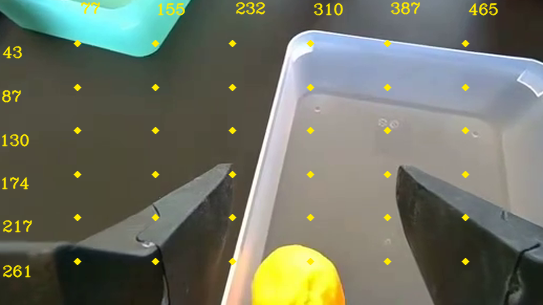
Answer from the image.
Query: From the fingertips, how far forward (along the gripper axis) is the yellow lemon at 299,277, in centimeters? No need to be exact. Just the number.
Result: 5
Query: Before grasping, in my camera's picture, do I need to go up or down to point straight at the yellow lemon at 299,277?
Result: down
